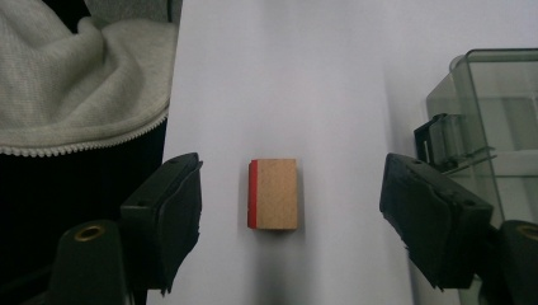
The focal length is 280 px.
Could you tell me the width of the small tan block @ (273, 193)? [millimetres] About 24 mm
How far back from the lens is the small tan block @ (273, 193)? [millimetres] About 138 mm
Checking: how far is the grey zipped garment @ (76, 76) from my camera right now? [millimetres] About 192 mm
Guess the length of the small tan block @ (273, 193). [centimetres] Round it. About 3 cm
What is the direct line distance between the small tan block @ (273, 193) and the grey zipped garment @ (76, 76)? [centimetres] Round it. About 17 cm
